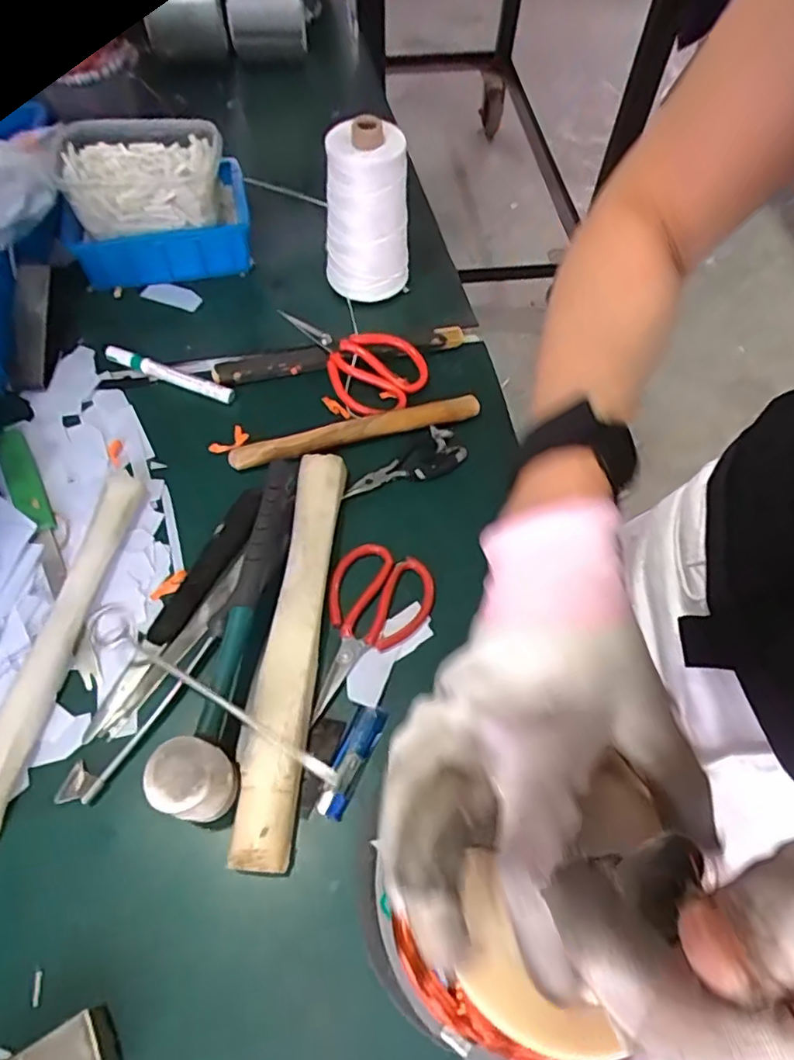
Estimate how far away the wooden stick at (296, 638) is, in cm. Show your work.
Edge pixels: (315, 454), (253, 873)
Real size across the view ≈ 34.1 cm
Apparent size = √((315 − 253)² + (873 − 454)²) = 424 px
Focal length ≈ 610 px
Distance = focal length × real size ÷ apparent size = 610 × 34.1 ÷ 424 = 49.1 cm
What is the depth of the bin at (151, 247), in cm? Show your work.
Edge pixels: (60, 219), (250, 219)
Real size across the view ≈ 21.0 cm
Apparent size = 250 − 60 = 190 px
Distance = focal length × real size ÷ apparent size = 610 × 21.0 ÷ 190 = 67.4 cm
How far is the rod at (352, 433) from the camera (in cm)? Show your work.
Edge pixels: (227, 460), (480, 404)
Real size across the view ≈ 25.5 cm
Apparent size = √((480 − 227)² + (460 − 404)²) = 259 px
Distance = focal length × real size ÷ apparent size = 610 × 25.5 ÷ 259 = 60.1 cm
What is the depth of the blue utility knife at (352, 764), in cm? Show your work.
Edge pixels: (376, 708), (324, 818)
Real size across the view ≈ 9.1 cm
Apparent size = √((376 − 324)² + (818 − 708)²) = 122 px
Distance = focal length × real size ÷ apparent size = 610 × 9.1 ÷ 122 = 45.5 cm
